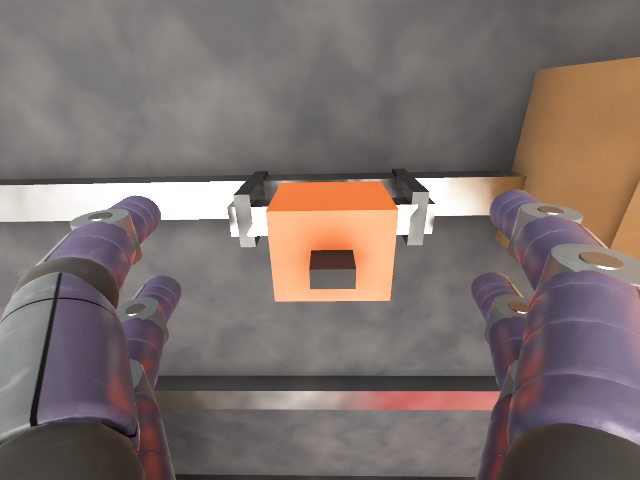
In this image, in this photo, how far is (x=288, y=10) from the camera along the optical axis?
0.653 ft

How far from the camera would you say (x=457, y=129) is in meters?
0.23

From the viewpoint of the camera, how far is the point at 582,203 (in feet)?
0.57

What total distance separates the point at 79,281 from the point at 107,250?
0.080 feet

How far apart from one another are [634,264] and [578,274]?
0.057ft

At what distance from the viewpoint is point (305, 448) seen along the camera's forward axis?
0.40 metres

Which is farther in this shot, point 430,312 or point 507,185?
point 430,312

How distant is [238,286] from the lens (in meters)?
0.29

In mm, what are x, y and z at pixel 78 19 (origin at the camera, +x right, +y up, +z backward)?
(-162, 148, -203)

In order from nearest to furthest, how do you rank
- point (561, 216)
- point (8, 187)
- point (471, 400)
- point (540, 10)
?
1. point (561, 216)
2. point (540, 10)
3. point (8, 187)
4. point (471, 400)

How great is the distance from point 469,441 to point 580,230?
410 mm

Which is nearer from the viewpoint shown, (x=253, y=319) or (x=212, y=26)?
(x=212, y=26)

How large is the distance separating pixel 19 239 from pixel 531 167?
433mm

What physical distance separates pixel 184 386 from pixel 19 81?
30.8cm

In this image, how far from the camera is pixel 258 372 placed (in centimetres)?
34.4

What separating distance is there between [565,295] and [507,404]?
0.05m

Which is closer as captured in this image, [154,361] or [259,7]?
[154,361]

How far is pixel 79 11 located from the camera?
0.20 meters

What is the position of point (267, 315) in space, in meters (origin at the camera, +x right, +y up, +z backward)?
(-0.053, -0.077, -0.308)

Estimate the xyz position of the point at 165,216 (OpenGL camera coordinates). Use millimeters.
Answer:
(-124, 19, -242)

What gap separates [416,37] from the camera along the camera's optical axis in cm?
20.4

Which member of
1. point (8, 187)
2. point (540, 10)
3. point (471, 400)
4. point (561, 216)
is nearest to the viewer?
point (561, 216)

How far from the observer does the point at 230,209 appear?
0.625 feet
